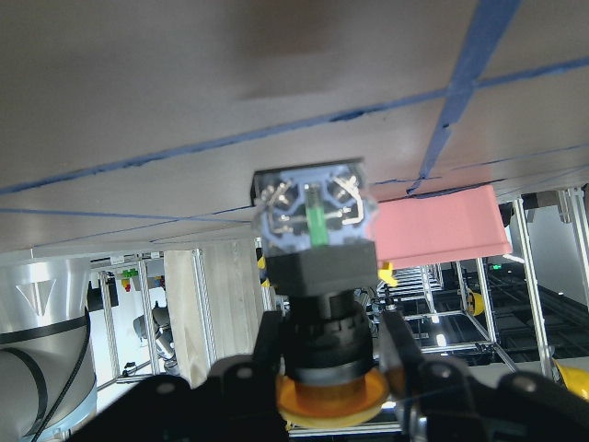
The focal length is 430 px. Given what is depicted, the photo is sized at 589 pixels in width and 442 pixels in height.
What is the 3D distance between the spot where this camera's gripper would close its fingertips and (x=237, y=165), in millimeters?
101

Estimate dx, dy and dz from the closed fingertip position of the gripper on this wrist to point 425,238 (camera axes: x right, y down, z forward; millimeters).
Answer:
(169, -11, 468)

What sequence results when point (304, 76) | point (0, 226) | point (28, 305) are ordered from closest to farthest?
point (304, 76), point (0, 226), point (28, 305)

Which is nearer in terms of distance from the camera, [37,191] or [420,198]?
[37,191]

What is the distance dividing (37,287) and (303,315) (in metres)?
0.567

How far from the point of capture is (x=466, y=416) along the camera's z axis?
82 millimetres

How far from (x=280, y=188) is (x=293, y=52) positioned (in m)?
0.041

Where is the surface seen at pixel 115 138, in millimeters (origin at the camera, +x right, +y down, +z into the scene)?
(-63, -28, 146)

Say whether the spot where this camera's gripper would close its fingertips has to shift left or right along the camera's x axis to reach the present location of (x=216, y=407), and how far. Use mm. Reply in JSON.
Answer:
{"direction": "left", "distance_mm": 31}

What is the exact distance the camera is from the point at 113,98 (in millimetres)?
113

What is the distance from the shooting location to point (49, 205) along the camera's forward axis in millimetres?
248

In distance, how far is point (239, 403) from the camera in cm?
9.0

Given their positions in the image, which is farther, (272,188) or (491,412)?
(272,188)

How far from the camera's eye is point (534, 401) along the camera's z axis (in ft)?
0.309

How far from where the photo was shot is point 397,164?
0.300m

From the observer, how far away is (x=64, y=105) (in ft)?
0.365

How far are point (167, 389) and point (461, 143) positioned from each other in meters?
0.221

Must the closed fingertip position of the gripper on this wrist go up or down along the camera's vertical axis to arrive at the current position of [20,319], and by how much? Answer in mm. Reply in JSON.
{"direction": "down", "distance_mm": 93}

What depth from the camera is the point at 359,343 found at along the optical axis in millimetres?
128

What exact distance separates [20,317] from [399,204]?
0.541 meters

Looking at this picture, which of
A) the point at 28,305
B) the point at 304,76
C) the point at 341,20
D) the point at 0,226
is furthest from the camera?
the point at 28,305

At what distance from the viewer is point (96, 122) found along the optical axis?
12.8 centimetres

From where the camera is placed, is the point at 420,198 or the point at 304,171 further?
the point at 420,198

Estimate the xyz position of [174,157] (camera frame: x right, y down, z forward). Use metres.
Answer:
(-0.055, -0.026, 0.184)

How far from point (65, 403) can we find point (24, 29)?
63.2cm

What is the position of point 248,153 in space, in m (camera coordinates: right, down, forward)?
(-0.024, -0.031, 0.198)

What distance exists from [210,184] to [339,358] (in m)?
0.168
